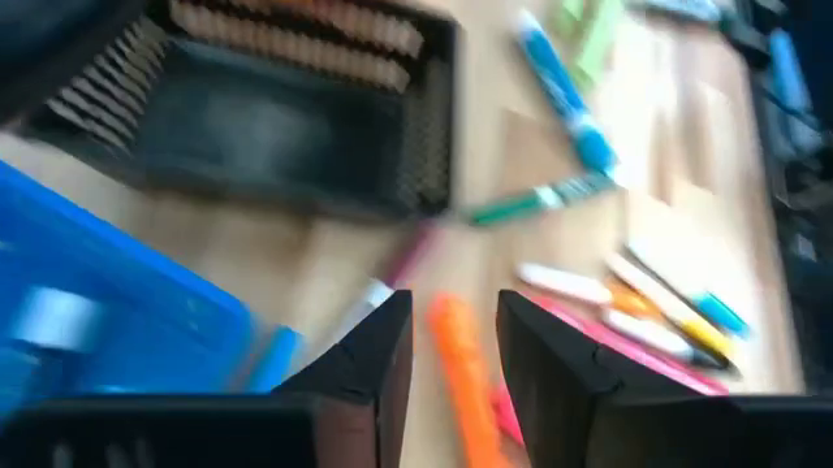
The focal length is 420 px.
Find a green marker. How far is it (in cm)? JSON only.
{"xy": [556, 195], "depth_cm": 24.9}
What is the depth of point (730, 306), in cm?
27.5
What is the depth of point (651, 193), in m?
0.29
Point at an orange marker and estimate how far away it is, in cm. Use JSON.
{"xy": [452, 323], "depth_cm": 19.4}
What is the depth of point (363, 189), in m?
0.22
